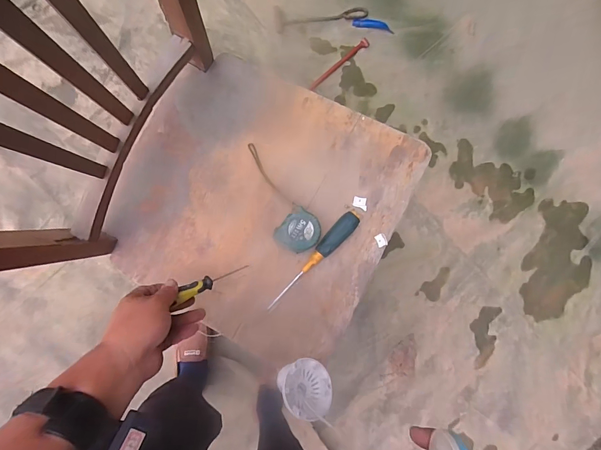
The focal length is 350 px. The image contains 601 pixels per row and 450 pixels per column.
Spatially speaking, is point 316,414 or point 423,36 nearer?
point 316,414

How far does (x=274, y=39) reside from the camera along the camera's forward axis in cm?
107.4

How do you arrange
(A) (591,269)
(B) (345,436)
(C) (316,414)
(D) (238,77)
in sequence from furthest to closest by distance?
(A) (591,269) → (B) (345,436) → (D) (238,77) → (C) (316,414)

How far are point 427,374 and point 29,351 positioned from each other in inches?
45.52

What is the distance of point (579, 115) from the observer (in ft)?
3.788

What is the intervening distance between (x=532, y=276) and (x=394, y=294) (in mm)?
479

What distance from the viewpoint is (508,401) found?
1160 millimetres

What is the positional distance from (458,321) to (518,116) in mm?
701

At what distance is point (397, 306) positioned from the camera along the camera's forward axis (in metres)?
1.137

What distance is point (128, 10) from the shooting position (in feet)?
3.134

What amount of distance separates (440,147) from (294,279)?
2.578 ft

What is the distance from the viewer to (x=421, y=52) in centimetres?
111.4

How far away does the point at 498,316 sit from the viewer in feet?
3.777

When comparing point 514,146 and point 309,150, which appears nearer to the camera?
point 309,150

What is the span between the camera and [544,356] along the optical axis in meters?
1.174

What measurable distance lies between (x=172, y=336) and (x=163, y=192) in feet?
0.747

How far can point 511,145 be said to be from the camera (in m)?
1.165

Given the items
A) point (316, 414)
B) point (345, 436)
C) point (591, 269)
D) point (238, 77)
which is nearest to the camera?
point (316, 414)

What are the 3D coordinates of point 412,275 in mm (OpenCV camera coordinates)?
(358, 160, 1129)

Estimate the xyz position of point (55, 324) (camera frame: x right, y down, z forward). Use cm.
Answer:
(-65.4, 26.7, 94.3)

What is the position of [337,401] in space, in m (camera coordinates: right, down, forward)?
(0.113, 0.539, 1.076)

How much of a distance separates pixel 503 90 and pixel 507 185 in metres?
0.308
